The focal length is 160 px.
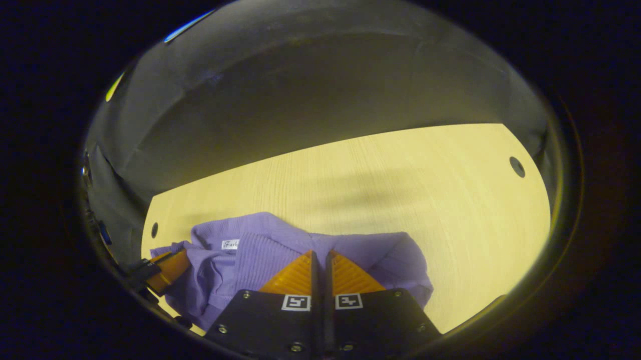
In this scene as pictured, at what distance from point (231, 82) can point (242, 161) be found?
0.578ft

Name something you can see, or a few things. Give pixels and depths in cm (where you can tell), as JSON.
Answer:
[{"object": "table", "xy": [425, 200], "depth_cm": 16.5}, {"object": "garment", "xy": [261, 249]}, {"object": "label", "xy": [230, 244], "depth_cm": 17.7}]

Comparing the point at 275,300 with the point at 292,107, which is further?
the point at 292,107

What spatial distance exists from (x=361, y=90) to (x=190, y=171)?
1.350ft

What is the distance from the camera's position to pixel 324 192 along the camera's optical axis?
20.9cm

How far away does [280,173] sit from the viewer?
0.251m

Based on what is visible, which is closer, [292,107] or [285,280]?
[285,280]

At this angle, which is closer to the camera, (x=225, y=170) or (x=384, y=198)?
(x=384, y=198)

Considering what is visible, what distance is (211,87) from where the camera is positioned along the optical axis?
0.151 meters

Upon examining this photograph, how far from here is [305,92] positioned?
0.604 feet

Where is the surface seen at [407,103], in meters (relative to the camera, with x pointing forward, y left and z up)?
(0.196, -0.136, 0.143)

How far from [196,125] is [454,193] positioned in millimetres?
419

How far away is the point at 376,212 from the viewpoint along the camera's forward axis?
175 millimetres

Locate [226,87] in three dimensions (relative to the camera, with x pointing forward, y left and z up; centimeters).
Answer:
(15.8, 13.5, 15.5)

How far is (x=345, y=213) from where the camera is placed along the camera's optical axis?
0.185 meters

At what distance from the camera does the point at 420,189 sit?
17.5 cm

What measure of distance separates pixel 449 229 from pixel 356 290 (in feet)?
0.455

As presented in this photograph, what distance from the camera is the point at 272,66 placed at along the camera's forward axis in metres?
0.144
